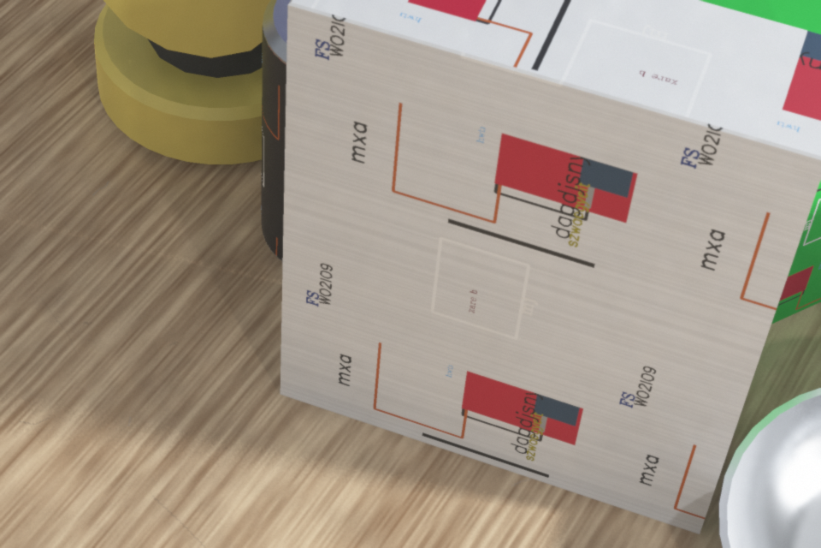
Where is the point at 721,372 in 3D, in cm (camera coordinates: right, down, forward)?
(10.8, 3.4, 61.4)

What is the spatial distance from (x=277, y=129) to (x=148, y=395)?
11.9cm

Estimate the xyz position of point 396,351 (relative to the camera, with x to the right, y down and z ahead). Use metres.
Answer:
(-0.005, 0.029, 0.669)

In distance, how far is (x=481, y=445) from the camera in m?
0.69

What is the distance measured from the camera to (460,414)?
0.68 metres

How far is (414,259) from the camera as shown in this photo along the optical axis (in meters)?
0.63

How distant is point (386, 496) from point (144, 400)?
106mm

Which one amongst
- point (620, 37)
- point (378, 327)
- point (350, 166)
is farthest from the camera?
point (378, 327)

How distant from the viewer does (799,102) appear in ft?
1.80

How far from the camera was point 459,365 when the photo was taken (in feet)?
2.17

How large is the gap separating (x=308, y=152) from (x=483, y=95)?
7.7 cm

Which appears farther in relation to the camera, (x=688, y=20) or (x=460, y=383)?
(x=460, y=383)

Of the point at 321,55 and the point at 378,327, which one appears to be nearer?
the point at 321,55

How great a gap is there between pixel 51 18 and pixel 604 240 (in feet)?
1.24

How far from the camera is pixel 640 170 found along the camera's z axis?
0.56 m

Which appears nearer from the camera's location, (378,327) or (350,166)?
(350,166)

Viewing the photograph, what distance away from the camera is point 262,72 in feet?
2.30

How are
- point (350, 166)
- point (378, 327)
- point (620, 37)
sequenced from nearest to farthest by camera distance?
point (620, 37), point (350, 166), point (378, 327)

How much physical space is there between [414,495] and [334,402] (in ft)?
0.17

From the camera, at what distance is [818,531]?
0.68 meters

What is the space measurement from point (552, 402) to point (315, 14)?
182 mm

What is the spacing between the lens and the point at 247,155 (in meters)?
0.79

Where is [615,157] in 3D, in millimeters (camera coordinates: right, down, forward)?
(65, -37, 561)
